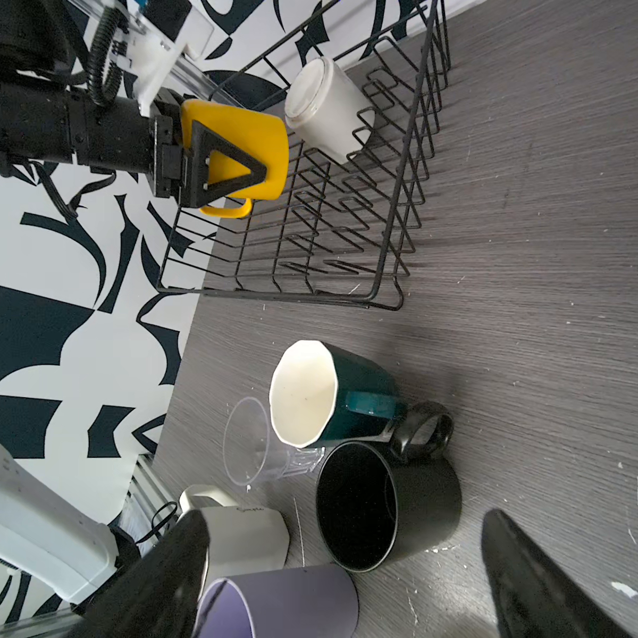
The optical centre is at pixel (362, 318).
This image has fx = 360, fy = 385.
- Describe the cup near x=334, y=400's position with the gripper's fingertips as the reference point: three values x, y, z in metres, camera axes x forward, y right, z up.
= 0.180, -0.012, -0.006
